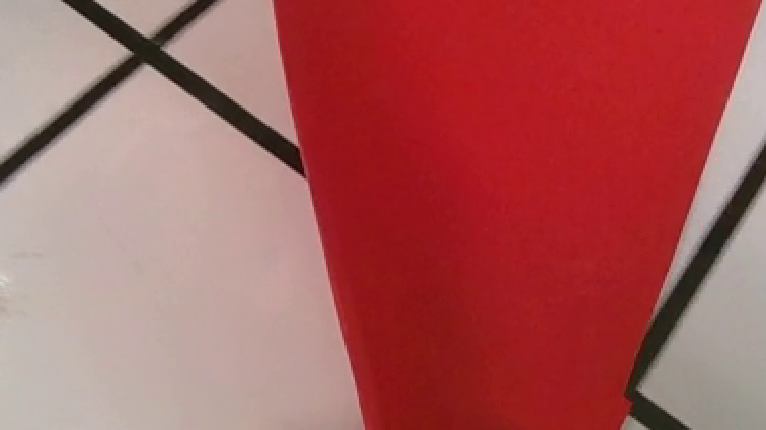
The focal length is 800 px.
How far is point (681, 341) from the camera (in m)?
0.125
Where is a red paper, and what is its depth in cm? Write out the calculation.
Location: (517, 13)
Edges: (285, 64), (689, 196)
Apparent size = sqrt((689 - 285)^2 + (196 - 64)^2) = 425 px
Real size ≈ 7.4 cm
Distance = focal length * real size / apparent size = 800 * 7.4 / 425 = 13.9 cm
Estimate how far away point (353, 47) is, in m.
0.144
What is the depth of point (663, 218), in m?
0.134
